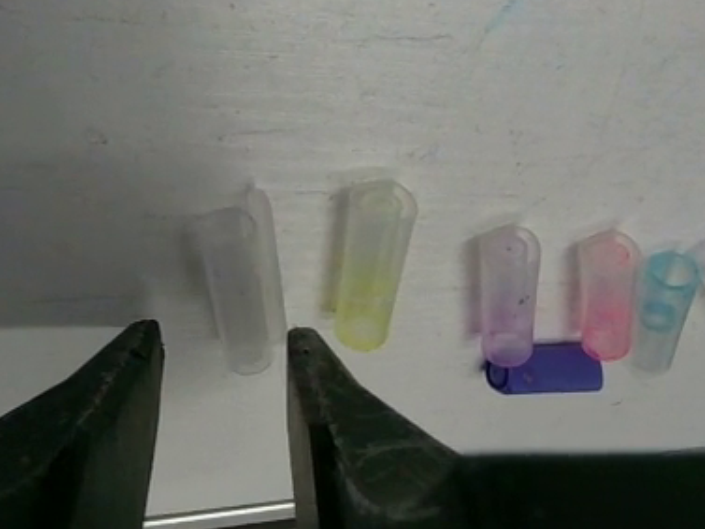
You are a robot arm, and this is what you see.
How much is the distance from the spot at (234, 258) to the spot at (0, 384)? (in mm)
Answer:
Approximately 59 mm.
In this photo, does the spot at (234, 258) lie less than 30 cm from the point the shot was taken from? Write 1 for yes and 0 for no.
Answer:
1
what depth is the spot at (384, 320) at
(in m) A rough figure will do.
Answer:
Close to 0.17 m.
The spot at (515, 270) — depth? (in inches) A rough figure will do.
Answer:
Estimated at 7 in.
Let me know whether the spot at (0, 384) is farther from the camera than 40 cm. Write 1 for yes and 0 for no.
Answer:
0
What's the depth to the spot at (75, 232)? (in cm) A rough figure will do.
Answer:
Its depth is about 13 cm.
